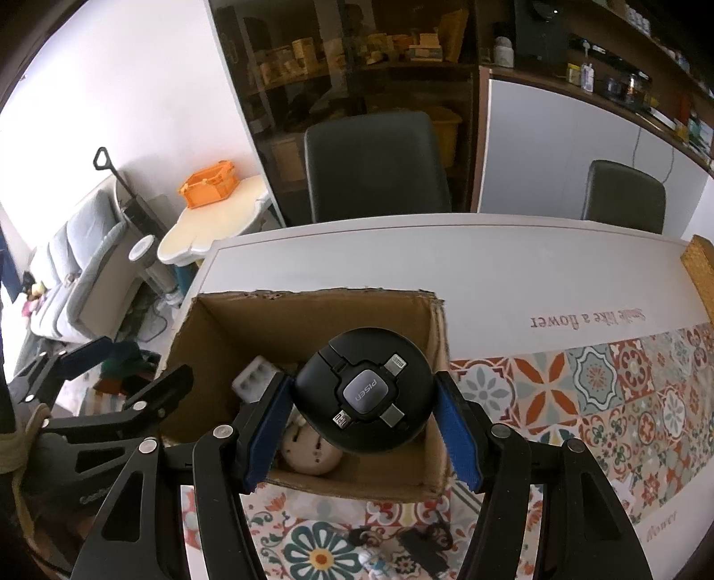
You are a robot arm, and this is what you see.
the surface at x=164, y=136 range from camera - 104 centimeters.
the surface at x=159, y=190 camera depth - 133 centimeters.
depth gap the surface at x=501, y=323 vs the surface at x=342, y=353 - 24 centimeters.
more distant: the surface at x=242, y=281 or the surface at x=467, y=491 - The surface at x=242, y=281.
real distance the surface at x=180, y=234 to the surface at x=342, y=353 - 138 centimeters.
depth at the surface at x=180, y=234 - 110 centimeters.
